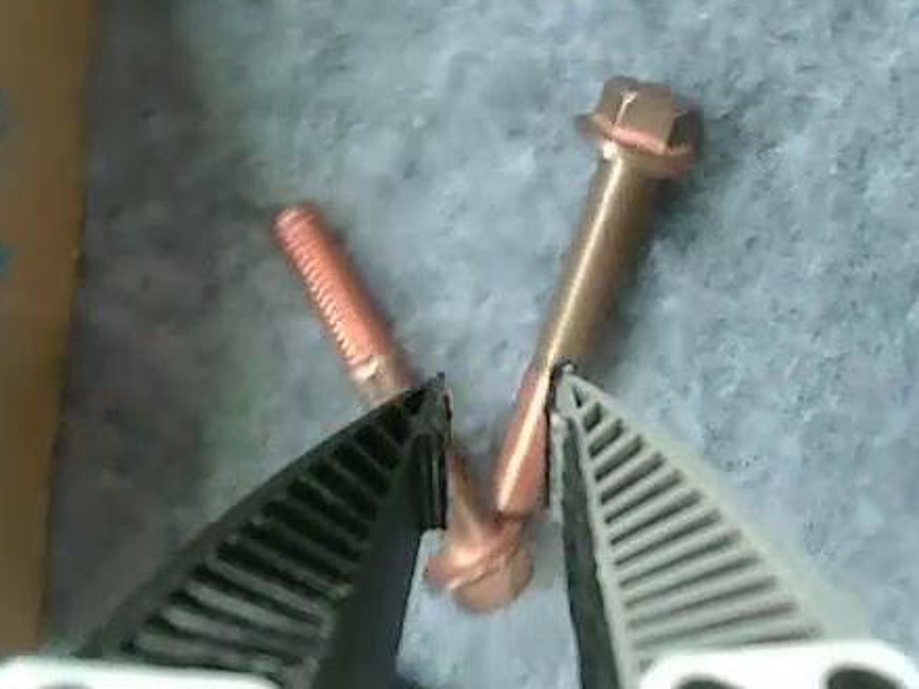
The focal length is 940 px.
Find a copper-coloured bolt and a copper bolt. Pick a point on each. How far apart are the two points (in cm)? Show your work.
Copper-coloured bolt: at (644, 128), depth ≈ 13.8 cm
Copper bolt: at (483, 562), depth ≈ 15.5 cm
Offset in the image plane ≈ 7.3 cm
Depth offset = 15.5 - 13.8 = 1.7 cm
Total distance = sqrt(offset in the image plane^2 + depth offset^2) = sqrt(7.3^2 + 1.7^2) = 7.5 cm
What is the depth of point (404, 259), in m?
0.159
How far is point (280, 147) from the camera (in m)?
0.158
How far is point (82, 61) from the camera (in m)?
0.155
